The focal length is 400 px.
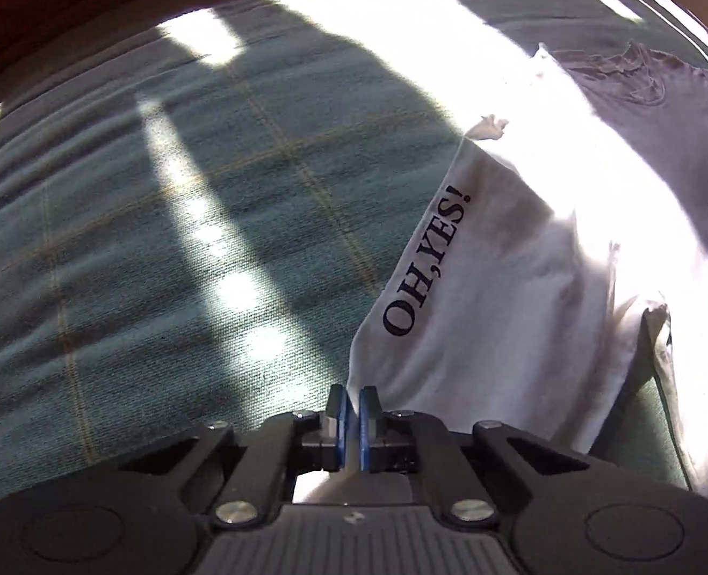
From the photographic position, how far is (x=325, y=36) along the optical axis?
0.28 m

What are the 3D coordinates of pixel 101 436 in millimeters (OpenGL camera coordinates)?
(-120, -70, -153)

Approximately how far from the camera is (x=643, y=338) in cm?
17.6

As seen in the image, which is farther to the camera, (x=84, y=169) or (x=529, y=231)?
(x=84, y=169)

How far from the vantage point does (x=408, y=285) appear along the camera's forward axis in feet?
0.62

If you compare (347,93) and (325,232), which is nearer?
(325,232)

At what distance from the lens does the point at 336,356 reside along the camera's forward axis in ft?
0.58

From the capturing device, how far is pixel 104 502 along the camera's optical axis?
2.11 inches

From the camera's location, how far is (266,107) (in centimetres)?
24.2

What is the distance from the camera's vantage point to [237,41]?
27.7cm

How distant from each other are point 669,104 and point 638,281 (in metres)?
0.26

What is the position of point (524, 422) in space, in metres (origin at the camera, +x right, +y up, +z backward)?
(0.073, -0.057, -0.154)

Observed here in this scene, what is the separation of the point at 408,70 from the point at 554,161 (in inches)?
4.90

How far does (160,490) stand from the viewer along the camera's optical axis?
0.197 feet

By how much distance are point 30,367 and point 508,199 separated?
10.93 inches

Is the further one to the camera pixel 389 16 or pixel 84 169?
pixel 389 16

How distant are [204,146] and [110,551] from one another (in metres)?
0.23
